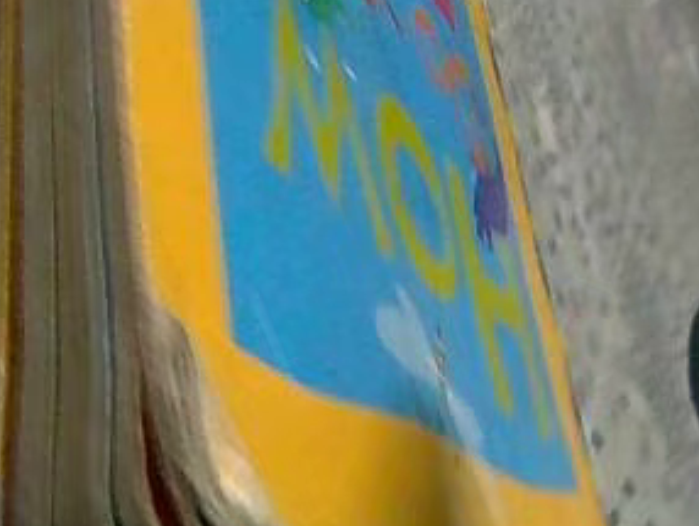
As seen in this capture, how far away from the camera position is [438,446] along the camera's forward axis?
0.405ft

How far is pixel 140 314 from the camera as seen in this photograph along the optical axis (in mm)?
73

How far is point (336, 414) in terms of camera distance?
99 mm

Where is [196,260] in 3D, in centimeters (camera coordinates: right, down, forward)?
(-1.3, 0.0, 8.3)

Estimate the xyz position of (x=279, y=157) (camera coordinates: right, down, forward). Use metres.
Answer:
(-0.008, -0.011, 0.108)

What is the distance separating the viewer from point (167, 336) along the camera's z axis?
75mm

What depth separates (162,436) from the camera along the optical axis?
7.1cm

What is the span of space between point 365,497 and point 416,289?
0.044 m

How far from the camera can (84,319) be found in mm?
74

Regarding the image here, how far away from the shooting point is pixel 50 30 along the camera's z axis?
0.086 meters

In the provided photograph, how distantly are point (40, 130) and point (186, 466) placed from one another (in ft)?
0.101

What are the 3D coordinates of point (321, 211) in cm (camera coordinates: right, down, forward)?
(-0.3, -0.6, 11.3)

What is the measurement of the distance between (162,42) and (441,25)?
119mm

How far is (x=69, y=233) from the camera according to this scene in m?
0.077

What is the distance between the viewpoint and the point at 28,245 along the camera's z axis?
0.077 metres

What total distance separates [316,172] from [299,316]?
0.076 ft
